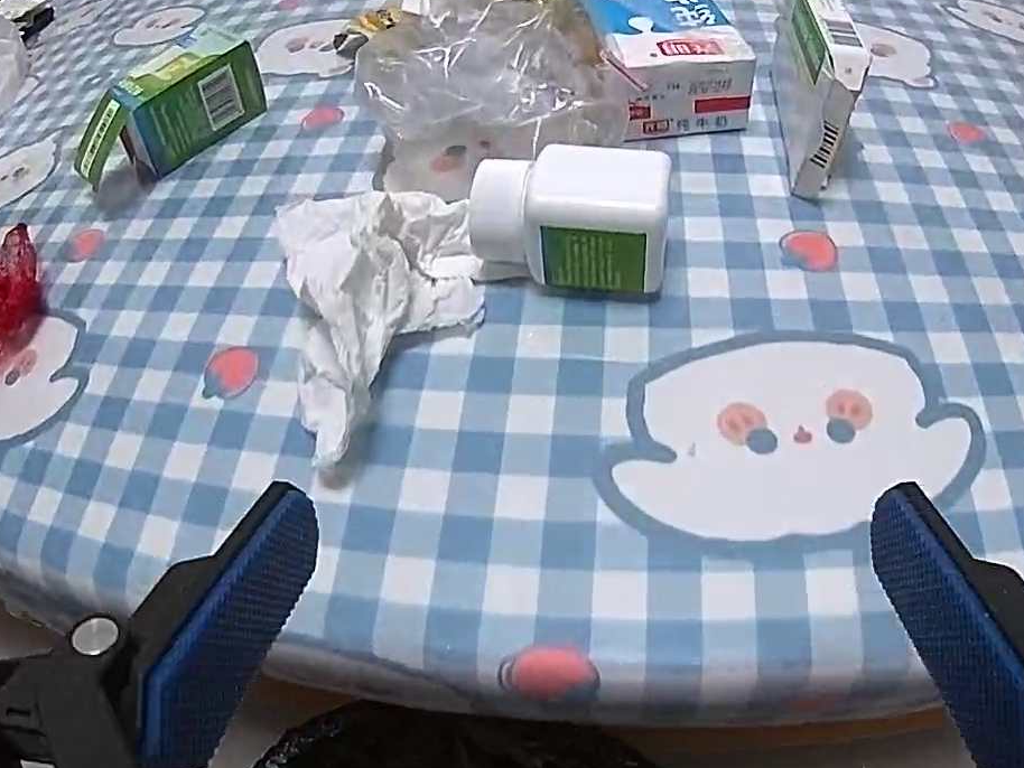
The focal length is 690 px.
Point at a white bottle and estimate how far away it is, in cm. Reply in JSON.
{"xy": [580, 216], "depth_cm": 22.4}
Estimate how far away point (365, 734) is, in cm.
32.2
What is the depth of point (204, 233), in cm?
27.9
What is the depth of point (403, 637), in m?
0.168
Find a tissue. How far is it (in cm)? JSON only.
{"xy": [381, 267], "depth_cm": 22.3}
